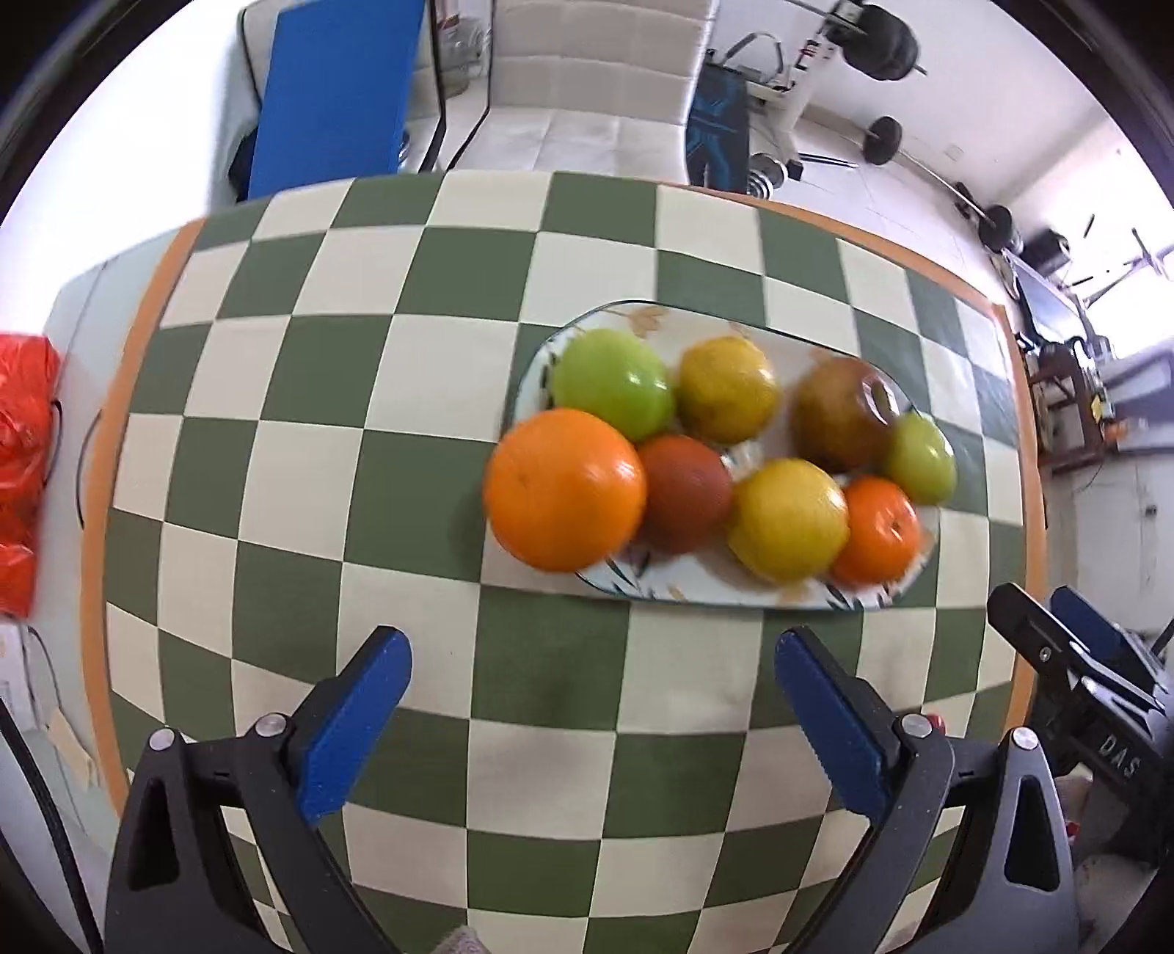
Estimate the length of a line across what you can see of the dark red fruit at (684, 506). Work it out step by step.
Actual size ≈ 5.1 cm
Edge pixels: (684, 554), (686, 437)
Apparent size = sqrt((686 - 684)^2 + (554 - 437)^2) = 117 px
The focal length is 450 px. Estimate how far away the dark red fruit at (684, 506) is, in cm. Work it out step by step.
Depth = focal length * actual size / apparent size = 450 * 5.1 / 117 = 19.6 cm
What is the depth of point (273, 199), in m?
0.242
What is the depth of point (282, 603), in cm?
20.8
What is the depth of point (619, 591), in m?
0.202
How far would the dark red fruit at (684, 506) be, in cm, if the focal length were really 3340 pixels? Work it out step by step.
Depth = focal length * actual size / apparent size = 3340 * 5.1 / 117 = 145.6 cm
